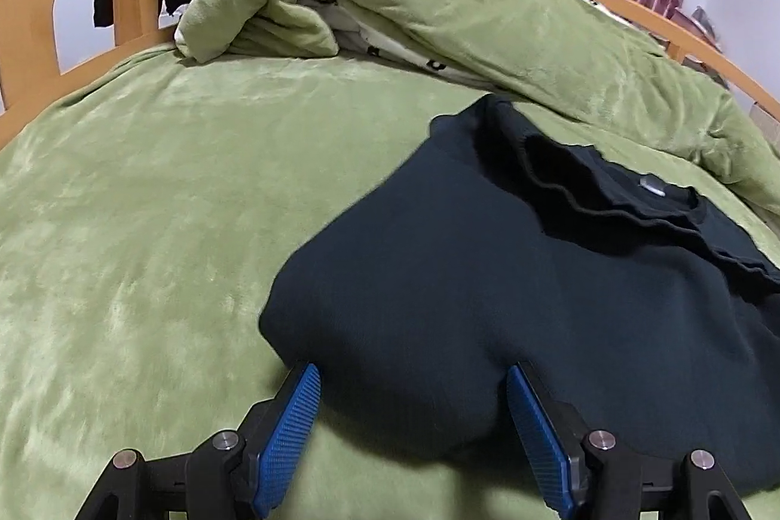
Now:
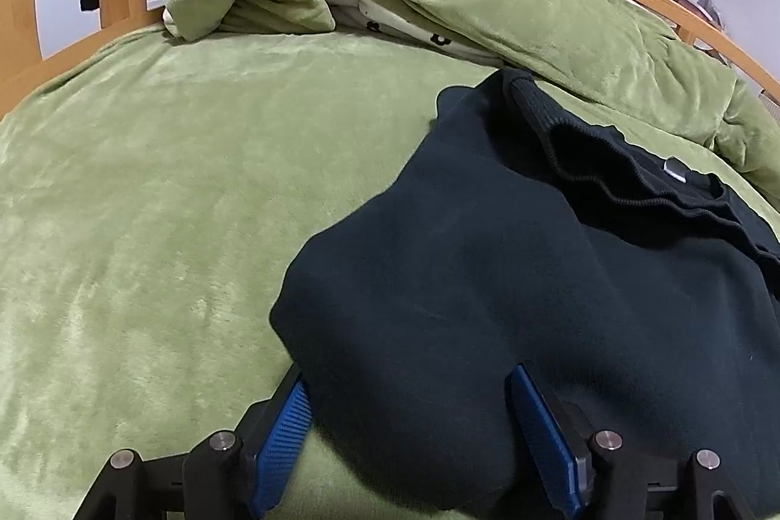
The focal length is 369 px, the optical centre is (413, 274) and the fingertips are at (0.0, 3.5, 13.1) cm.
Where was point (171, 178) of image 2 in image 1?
[197, 193]
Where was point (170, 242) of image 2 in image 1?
[200, 248]
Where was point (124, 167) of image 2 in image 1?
[151, 181]
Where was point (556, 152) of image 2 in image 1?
[533, 171]
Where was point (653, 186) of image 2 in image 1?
[615, 199]
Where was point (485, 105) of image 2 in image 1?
[474, 125]
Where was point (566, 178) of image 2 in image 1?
[540, 194]
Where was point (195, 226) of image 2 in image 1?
[220, 235]
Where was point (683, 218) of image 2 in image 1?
[640, 227]
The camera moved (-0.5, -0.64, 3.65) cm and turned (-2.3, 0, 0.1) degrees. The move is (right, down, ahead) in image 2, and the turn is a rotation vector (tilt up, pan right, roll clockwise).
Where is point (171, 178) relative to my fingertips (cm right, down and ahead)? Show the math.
Match in image 1: (197, 193)
Lens distortion: too large to triangulate
Depth by eye ≈ 18.7 cm
Right of the camera ≈ -15.0 cm
Down from the camera ≈ -6.0 cm
Offset = (right, down, depth) - fingertips = (-15.0, -6.0, 18.7) - (0.0, 3.5, 13.1) = (-15.0, -9.5, 5.6) cm
Would the fingertips close on that exact spot? no
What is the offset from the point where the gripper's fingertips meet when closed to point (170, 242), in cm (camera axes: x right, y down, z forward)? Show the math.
Match in image 1: (200, 248)
Lens distortion: too large to triangulate
Depth by eye ≈ 15.5 cm
Right of the camera ≈ -12.1 cm
Down from the camera ≈ -1.6 cm
Offset = (right, down, depth) - fingertips = (-12.1, -1.6, 15.5) - (0.0, 3.5, 13.1) = (-12.1, -5.1, 2.4) cm
Would the fingertips close on that exact spot? no
